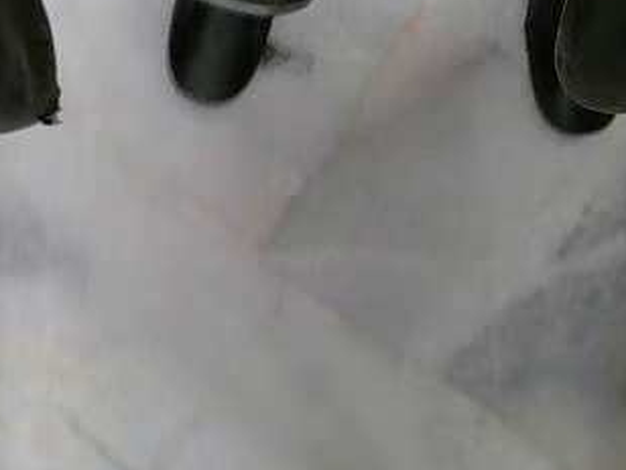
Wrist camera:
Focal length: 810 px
Give the depth of point column 338, row 198 relative to the camera. In inches, please. Roughly is fine.
approx. 24 inches
Give the depth of point column 403, row 104 relative to the camera. In inches, please. Roughly is fine.
approx. 24 inches
Give the depth of point column 482, row 369 relative to the camera. In inches, please. Roughly is fine.
approx. 25 inches
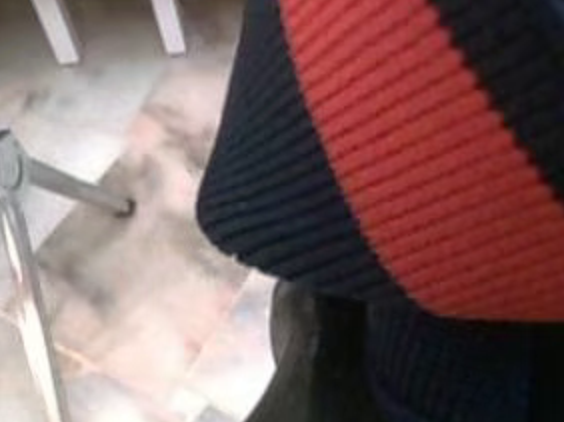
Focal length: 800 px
Give the depth of point column 213, row 323 relative to the camera. In inches, please. Roughly is fine.
approx. 39 inches
Give the depth of point column 55, row 17 relative to the camera. In inches, please. Roughly is fine.
approx. 52 inches
Give the depth of point column 549, row 271 relative to the camera. In inches, please. Roughly is fine.
approx. 2 inches
